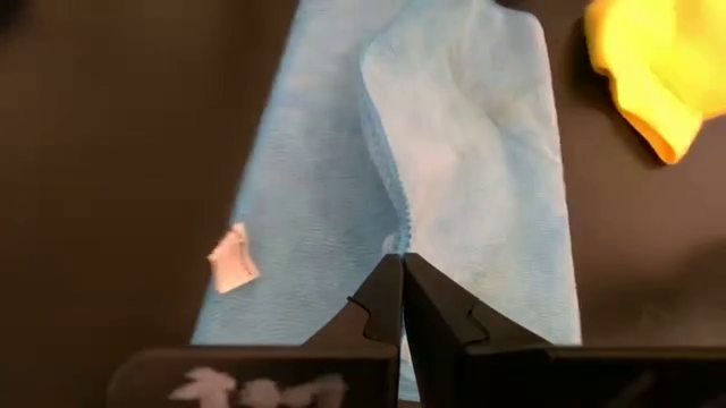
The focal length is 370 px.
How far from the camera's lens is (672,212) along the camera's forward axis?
30.8 cm

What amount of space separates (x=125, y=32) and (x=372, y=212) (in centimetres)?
16.5

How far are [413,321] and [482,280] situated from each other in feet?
0.33

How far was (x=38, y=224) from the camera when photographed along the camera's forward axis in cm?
15.0

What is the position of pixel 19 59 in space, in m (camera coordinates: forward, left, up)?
(0.173, 0.163, 0.069)

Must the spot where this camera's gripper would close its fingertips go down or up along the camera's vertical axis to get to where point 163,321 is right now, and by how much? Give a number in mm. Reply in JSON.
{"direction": "down", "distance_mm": 30}

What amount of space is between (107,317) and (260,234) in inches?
2.76

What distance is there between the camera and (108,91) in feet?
0.60

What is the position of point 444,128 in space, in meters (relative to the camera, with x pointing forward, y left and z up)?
(0.207, -0.045, 0.043)

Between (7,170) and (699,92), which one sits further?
(699,92)

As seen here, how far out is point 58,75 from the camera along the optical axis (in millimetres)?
176

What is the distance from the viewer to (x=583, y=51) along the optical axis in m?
0.36

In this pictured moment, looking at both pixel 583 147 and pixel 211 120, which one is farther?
pixel 583 147

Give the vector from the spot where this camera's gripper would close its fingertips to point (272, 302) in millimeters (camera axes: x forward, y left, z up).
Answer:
(61, 53, -26)

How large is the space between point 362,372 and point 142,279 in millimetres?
154

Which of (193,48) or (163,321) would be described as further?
(193,48)

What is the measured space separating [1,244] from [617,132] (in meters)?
0.42

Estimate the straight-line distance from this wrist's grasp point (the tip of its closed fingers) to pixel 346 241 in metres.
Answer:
0.08

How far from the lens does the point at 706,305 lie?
0.28 meters

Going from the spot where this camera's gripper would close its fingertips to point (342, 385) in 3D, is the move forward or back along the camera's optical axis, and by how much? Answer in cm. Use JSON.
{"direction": "back", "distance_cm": 7.4}

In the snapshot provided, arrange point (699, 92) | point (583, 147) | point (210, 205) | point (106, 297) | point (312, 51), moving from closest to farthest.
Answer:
1. point (106, 297)
2. point (210, 205)
3. point (312, 51)
4. point (583, 147)
5. point (699, 92)

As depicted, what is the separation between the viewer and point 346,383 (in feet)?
0.12

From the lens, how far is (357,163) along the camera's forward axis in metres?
0.21

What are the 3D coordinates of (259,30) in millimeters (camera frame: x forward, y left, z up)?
(228, 65, 109)

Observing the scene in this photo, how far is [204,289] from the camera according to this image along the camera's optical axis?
0.16 metres

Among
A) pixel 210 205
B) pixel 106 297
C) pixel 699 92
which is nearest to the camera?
pixel 106 297

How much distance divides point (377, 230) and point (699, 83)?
0.39 metres
